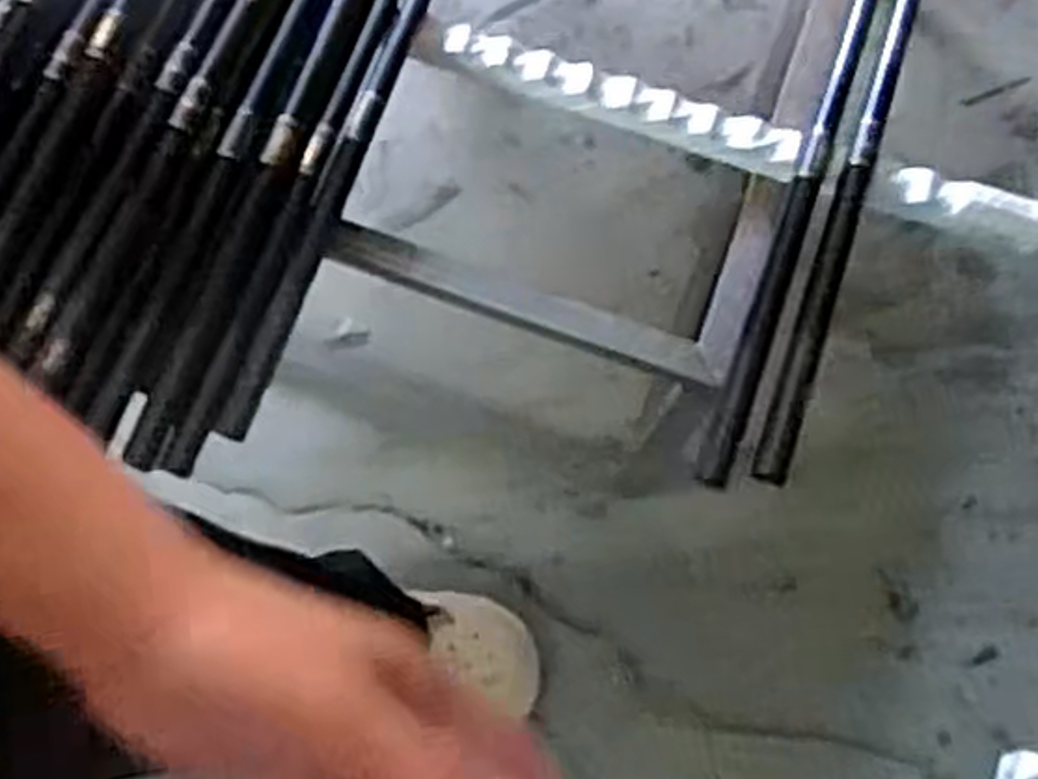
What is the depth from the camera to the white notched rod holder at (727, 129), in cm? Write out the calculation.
Opposite edges: (415, 40), (1037, 237)
Real size parallel to the image plane ≈ 41.8 cm
Size in pixels = √((1037 - 415)² + (237 - 40)²) = 652 px
Focal length ≈ 1290 px
Distance = focal length · real size / size in pixels = 1290 · 41.8 / 652 = 82.7 cm
